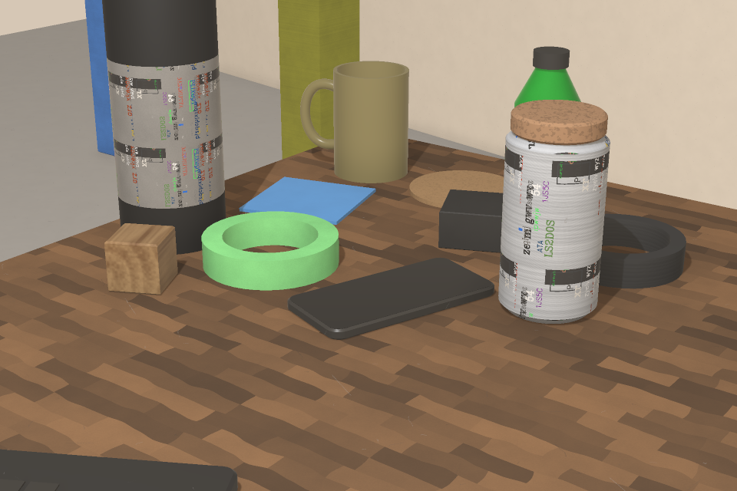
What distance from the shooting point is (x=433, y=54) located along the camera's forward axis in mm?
4252

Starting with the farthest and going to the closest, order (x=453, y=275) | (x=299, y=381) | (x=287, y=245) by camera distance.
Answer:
(x=287, y=245), (x=453, y=275), (x=299, y=381)

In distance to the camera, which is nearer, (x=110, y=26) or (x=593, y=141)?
(x=593, y=141)

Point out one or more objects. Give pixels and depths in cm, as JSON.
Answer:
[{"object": "tile", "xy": [310, 199], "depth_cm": 107.7}, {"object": "jar", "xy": [553, 210], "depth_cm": 80.3}]

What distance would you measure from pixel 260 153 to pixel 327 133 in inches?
55.38

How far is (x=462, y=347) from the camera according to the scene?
80.6cm

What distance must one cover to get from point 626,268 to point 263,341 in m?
0.282

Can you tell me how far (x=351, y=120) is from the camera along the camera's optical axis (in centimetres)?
111.0

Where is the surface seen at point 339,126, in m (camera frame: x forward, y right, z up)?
(1.123, -0.027, 0.113)

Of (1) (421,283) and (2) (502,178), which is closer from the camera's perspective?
(1) (421,283)

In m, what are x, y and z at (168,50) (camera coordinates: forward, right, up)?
(0.899, -0.152, 0.148)

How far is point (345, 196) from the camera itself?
1.085 metres

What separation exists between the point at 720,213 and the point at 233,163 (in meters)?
3.106

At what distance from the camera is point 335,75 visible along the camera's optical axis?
1111mm

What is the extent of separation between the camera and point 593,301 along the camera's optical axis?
2.770ft

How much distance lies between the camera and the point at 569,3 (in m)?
3.742

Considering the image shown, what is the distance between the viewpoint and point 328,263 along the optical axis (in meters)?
0.915

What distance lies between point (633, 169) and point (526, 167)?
301.0 centimetres
